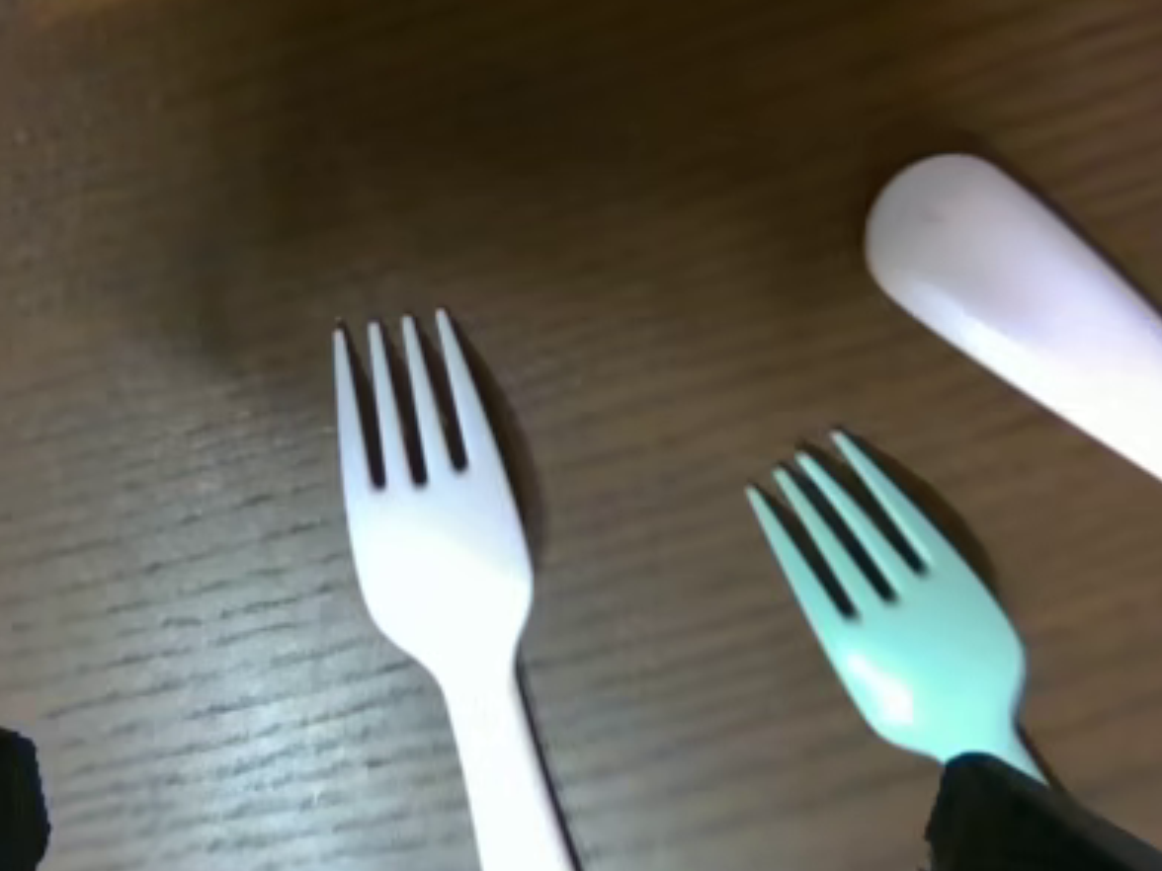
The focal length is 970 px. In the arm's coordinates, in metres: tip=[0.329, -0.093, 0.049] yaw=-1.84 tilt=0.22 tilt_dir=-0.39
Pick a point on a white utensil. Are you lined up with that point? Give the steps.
White utensil: pixel (982, 265)
Where the gripper would land: (469, 608)
Error right in the picture: about 0.073 m
Error up in the picture: about 0.053 m
Picture right, in the arm's axes = (cos(yaw), sin(yaw)) = (cos(-1.84), sin(-1.84)) = (-0.266, -0.964)
Picture up, in the arm's axes = (-sin(yaw), cos(yaw)) = (0.964, -0.266)
Move = error right * picture right + error up * picture up = 0.073 * (-0.266, -0.964) + 0.053 * (0.964, -0.266) = (0.032, -0.084) m
Goal = tip + move = (0.329, -0.093) + (0.032, -0.084) = (0.361, -0.177) m
Length of the move = sqrt(0.032^2 + (-0.084)^2) = 0.090 m
Lined up (within 0.02 m)? 0.090 >= 0.02, so no
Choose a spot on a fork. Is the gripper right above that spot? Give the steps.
Fork: pixel (917, 635)
Where the gripper would land: (469, 608)
Error right in the picture: about 0.066 m
Error up in the picture: about 0.000 m
Picture right, in the arm's axes = (cos(yaw), sin(yaw)) = (cos(-1.84), sin(-1.84)) = (-0.266, -0.964)
Picture up, in the arm's axes = (-sin(yaw), cos(yaw)) = (0.964, -0.266)
Move = error right * picture right + error up * picture up = 0.066 * (-0.266, -0.964) + 0.000 * (0.964, -0.266) = (-0.018, -0.064) m
Goal = tip + move = (0.329, -0.093) + (-0.018, -0.064) = (0.311, -0.157) m
Length of the move = sqrt((-0.018)^2 + (-0.064)^2) = 0.066 m
Lined up (within 0.02 m)? 0.066 >= 0.02, so no
